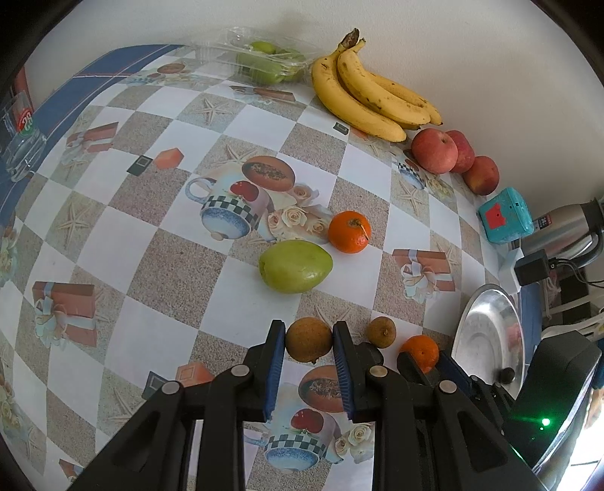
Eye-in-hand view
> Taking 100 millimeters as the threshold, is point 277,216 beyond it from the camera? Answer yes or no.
Yes.
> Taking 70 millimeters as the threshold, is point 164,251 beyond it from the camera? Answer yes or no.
Yes.
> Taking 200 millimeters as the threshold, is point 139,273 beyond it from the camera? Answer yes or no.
No.
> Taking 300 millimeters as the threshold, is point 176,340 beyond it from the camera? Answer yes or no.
No.
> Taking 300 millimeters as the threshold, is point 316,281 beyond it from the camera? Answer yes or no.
No.
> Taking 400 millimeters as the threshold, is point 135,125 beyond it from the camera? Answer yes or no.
No.
